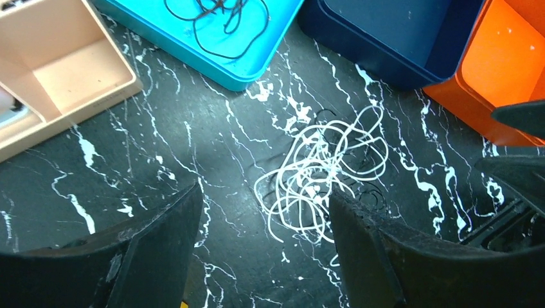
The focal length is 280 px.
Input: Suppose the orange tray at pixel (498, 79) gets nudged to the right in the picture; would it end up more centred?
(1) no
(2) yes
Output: (1) no
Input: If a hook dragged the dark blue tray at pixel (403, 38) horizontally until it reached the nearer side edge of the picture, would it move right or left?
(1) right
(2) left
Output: (1) right
